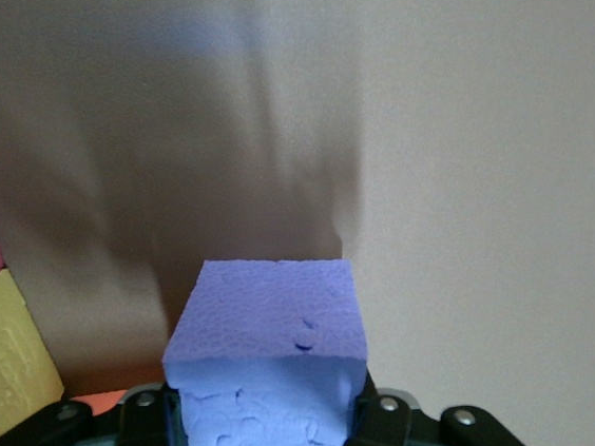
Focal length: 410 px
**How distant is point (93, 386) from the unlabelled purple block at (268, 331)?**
108 mm

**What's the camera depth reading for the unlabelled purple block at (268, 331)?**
121 mm

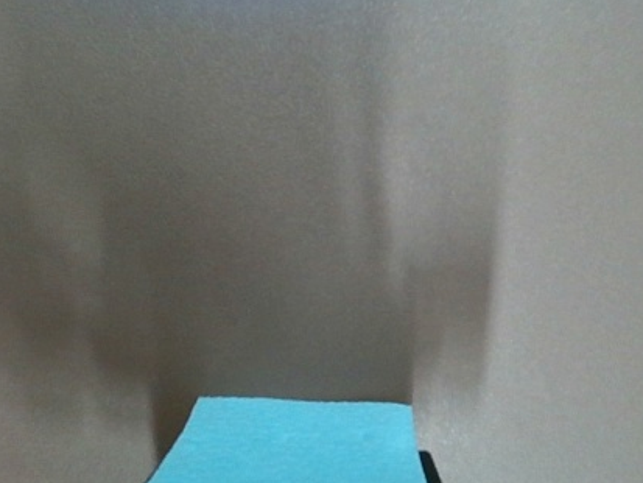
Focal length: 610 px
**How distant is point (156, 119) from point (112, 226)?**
29 mm

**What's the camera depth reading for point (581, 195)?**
154 mm

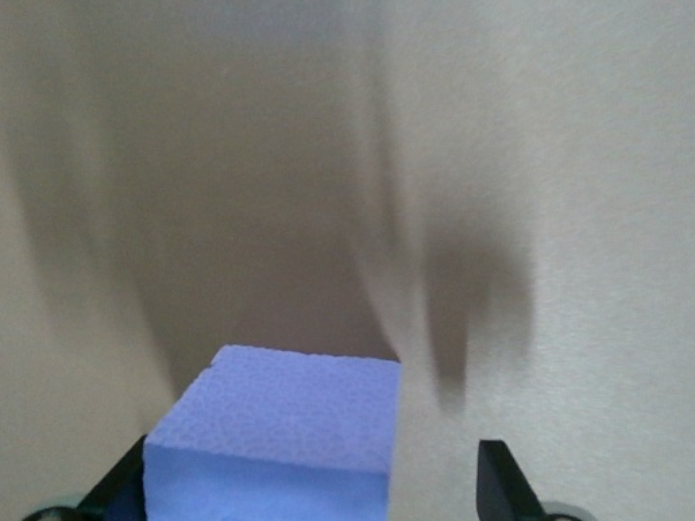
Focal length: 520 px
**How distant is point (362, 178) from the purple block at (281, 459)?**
82 mm

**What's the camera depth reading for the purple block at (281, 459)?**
118 mm

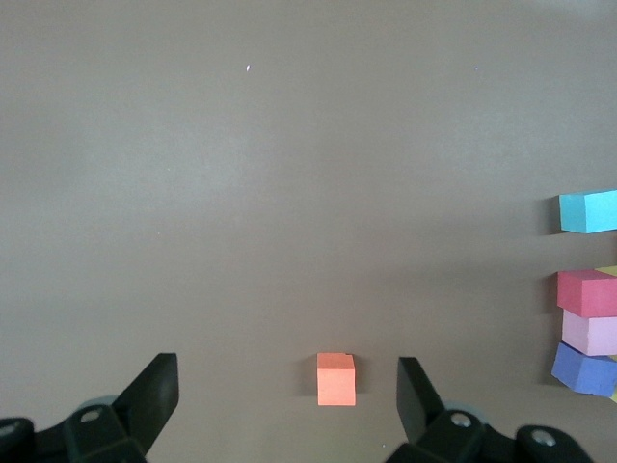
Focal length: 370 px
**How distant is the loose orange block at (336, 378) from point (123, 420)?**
517 mm

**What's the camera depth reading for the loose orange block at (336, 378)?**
591 mm

